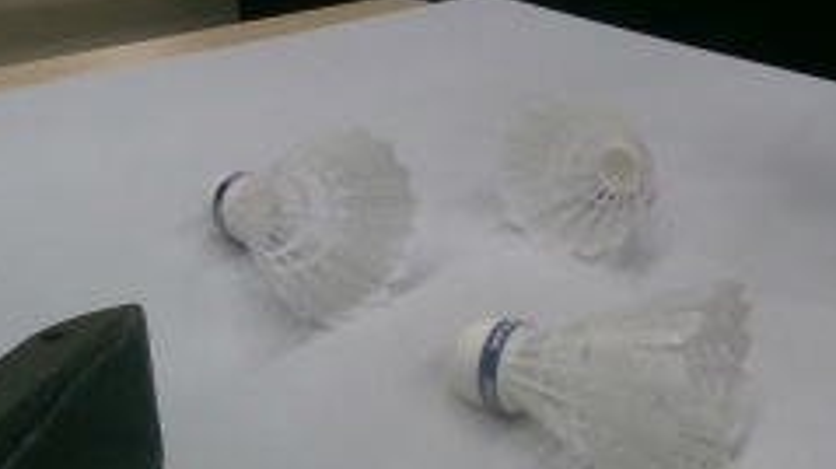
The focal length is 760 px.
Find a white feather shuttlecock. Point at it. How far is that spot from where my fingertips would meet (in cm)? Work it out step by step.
Where the fingertips would meet: pixel (511, 326), depth ≈ 11.2 cm
White feather shuttlecock: pixel (578, 159), depth ≈ 32.6 cm
Ahead = object depth − fingertip depth = 32.6 − 11.2 = 21.4 cm
Right of the fingertips ≈ 5.0 cm
Down from the fingertips ≈ -5.9 cm
Distance = √(ahead² + right² + down²) = √(21.4² + 5.0² + (-5.9)²) = 22.8 cm
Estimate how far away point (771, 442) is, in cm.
22.0
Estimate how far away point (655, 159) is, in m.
0.388
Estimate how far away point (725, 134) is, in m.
0.426
